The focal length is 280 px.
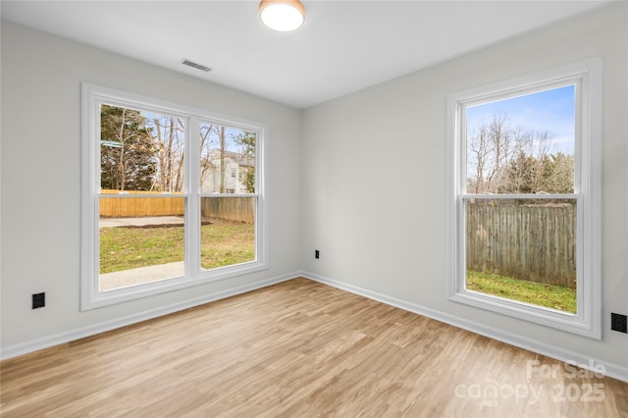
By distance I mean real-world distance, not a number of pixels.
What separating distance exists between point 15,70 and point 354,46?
2819mm

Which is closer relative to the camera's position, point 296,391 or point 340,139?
point 296,391

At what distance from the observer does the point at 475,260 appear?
110 inches

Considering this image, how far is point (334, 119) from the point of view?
13.0 feet

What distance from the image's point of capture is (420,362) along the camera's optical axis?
7.07ft

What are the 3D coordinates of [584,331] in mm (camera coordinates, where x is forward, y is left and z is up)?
(2105, -2057, -930)

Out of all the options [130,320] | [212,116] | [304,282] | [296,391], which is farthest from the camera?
[304,282]

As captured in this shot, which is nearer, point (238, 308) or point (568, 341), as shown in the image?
point (568, 341)

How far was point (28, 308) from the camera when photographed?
2.28m

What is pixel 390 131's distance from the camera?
331 cm

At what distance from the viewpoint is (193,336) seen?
8.33ft

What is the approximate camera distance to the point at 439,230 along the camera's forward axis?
2916mm

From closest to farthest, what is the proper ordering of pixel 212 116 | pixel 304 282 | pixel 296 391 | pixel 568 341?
pixel 296 391 < pixel 568 341 < pixel 212 116 < pixel 304 282

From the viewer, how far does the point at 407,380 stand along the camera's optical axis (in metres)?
1.95

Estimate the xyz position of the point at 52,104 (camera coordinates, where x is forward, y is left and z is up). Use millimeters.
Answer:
(2373, 2243, 896)

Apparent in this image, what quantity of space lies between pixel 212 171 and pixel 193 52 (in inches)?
52.7

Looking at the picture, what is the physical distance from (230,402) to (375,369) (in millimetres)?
1042

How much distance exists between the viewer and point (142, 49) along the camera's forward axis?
2.63 meters

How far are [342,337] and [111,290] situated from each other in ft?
7.55

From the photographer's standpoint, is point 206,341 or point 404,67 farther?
point 404,67

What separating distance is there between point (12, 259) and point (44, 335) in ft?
2.25

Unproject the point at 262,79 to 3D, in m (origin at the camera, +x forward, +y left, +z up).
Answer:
(3.33, 0.62, 1.55)

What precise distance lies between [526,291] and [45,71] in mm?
4622
